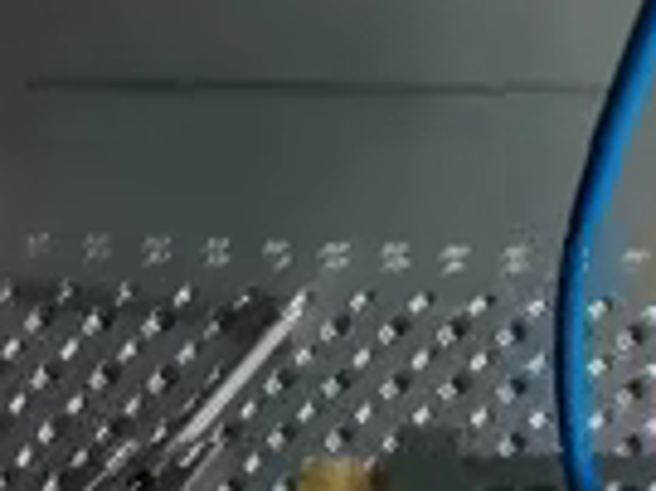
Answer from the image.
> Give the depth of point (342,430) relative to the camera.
about 50.8 centimeters
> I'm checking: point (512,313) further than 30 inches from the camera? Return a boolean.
false
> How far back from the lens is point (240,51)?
about 47.6 centimeters
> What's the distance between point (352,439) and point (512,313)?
about 7.3 centimeters
